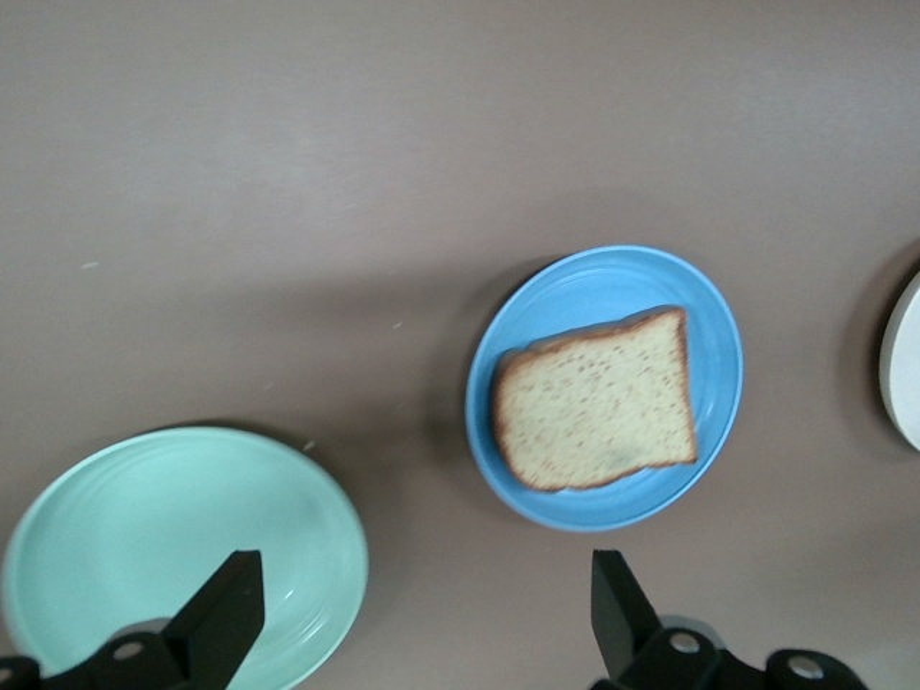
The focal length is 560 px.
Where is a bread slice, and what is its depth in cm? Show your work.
Position in the image: (592, 408)
Edges: (495, 431), (688, 382)
Span in pixels = √((688 − 495)² + (431 − 382)²) = 199 px
True span ≈ 13.8 cm
Depth = focal length × true span / span in pixels = 560 × 13.8 / 199 = 38.8 cm
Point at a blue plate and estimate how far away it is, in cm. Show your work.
Position in the image: (605, 283)
Edges: (498, 495), (711, 281)
Span in pixels = √((711 − 498)² + (495 − 281)²) = 302 px
True span ≈ 20.1 cm
Depth = focal length × true span / span in pixels = 560 × 20.1 / 302 = 37.3 cm
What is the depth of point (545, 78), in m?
0.338
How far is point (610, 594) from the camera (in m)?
0.127
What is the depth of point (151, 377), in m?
0.327
